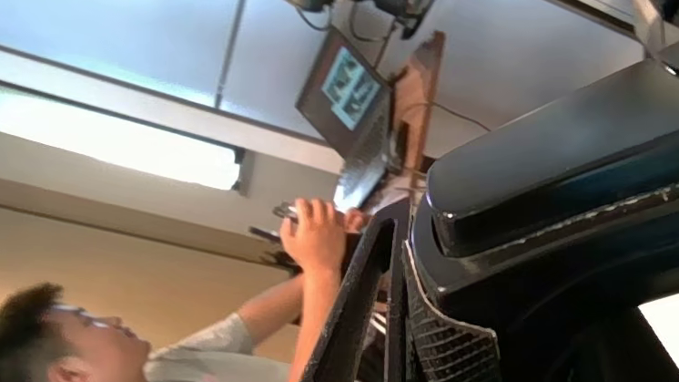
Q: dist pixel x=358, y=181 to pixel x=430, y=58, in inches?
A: Just about 13 inches.
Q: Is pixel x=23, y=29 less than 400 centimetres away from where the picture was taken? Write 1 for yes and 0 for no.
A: 1
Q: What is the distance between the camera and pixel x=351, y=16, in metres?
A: I'd estimate 1.36 metres.
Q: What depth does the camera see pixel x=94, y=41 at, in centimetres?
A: The camera is 163 centimetres from pixel x=94, y=41.
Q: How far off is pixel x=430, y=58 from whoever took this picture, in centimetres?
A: Depth: 117 centimetres.
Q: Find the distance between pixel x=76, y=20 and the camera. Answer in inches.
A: Maybe 62 inches.
